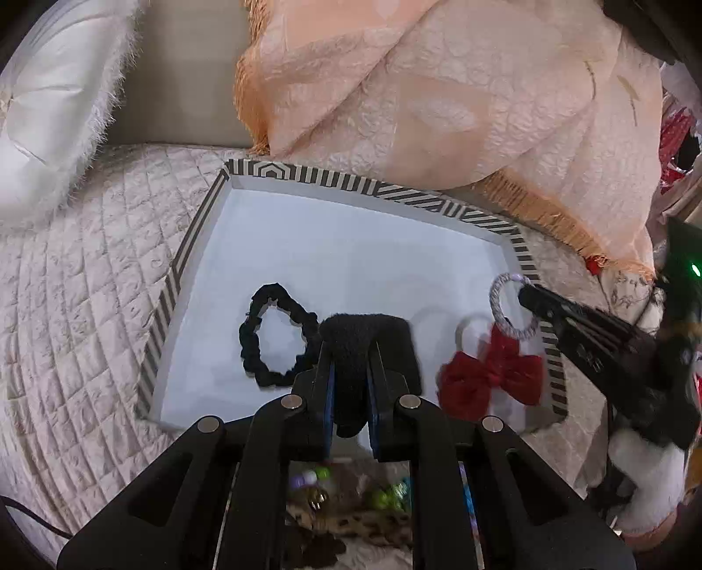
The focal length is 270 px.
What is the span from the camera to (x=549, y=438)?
7.51 inches

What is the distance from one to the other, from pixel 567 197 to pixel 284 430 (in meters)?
0.433

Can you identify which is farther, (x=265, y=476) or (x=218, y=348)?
(x=218, y=348)

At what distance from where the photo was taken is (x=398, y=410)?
7.1cm

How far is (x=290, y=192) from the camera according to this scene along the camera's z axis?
249 millimetres

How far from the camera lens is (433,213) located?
0.270 m

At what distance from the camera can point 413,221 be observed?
0.277 m

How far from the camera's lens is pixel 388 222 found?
26.5 centimetres

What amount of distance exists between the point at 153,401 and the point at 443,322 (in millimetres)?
229

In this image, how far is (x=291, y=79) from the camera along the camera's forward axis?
0.202 metres

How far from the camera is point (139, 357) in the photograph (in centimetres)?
15.4

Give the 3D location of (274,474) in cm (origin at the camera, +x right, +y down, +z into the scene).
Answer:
(-1.6, 4.1, 4.8)

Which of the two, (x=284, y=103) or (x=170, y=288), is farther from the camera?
(x=284, y=103)

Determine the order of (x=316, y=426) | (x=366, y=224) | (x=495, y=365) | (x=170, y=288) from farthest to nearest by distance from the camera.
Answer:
(x=366, y=224), (x=495, y=365), (x=170, y=288), (x=316, y=426)

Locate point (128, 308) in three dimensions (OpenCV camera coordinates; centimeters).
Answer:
(-17.9, 1.7, 16.8)

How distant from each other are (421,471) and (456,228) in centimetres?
28.0

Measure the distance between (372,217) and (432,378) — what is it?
0.528ft

